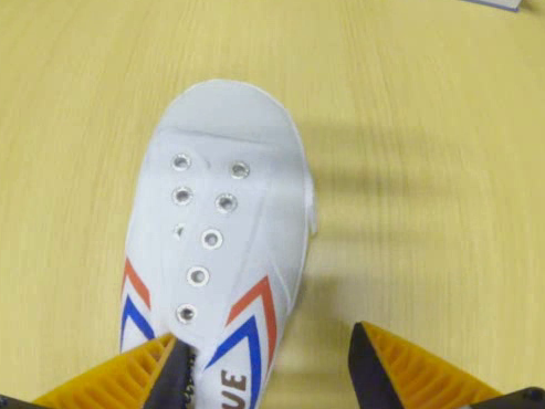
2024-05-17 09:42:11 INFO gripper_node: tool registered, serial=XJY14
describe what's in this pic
A white shoe with red and blue chevron stripes and no laces in its eyelets sits on a light wood-grain surface, with orange and black gripper fingers at the bottom edge.
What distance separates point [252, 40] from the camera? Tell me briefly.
In this image, the depth of point [252, 40] is roughly 0.235 m.
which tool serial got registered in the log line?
The registered tool serial is XJY14.
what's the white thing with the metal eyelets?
a shoe
